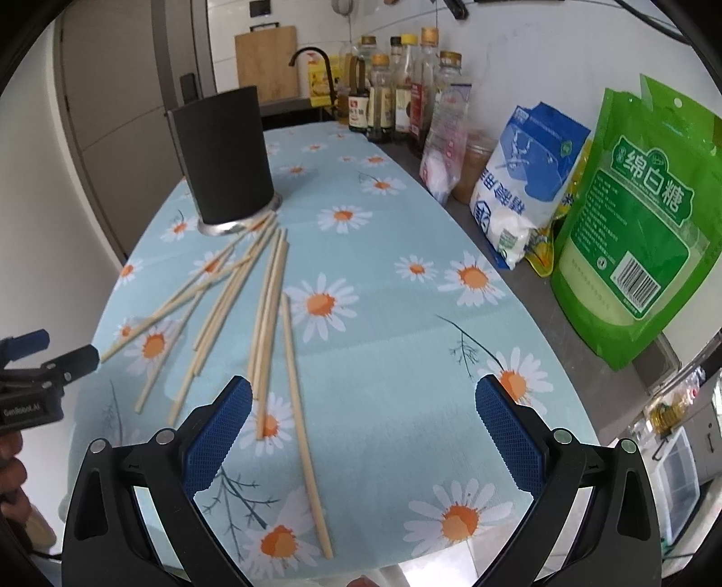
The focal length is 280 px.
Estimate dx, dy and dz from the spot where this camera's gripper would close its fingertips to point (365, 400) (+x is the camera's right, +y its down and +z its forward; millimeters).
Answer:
(2, 26, 37)

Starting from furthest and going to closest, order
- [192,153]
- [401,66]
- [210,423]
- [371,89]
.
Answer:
[371,89] > [401,66] > [192,153] > [210,423]

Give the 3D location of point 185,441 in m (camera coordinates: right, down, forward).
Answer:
(-0.051, 0.041, 0.062)

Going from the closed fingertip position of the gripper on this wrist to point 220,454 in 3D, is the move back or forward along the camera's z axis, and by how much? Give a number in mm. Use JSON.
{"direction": "back", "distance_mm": 53}

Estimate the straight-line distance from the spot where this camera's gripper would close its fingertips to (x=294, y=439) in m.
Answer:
0.065

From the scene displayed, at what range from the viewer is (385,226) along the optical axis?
29.4 cm

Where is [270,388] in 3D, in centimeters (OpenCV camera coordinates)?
(-5.9, 5.8, 17.2)

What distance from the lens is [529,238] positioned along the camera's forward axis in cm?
23.7

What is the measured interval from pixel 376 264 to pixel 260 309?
10.9 centimetres

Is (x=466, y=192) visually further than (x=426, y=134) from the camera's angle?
No

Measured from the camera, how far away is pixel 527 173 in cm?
20.8

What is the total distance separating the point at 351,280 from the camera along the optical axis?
23.8 cm

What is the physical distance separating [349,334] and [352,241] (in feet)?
0.369

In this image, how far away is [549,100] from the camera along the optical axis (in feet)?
0.640

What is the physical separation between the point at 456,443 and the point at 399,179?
354 millimetres

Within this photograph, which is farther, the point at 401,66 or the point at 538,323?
the point at 401,66

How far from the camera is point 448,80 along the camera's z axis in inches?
11.83

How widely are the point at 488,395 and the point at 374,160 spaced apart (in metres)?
0.439

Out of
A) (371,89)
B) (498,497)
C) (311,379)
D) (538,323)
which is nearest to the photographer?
(498,497)

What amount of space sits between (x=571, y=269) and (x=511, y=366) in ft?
0.370

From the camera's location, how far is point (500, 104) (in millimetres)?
276

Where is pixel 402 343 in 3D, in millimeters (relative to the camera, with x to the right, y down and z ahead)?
(30, 30, 195)

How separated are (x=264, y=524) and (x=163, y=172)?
1.519 meters

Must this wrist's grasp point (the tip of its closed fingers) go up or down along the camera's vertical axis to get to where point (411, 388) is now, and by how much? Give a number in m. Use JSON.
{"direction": "down", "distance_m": 0.020}

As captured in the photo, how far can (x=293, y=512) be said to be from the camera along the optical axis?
0.388 feet

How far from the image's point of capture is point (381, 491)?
12.7cm
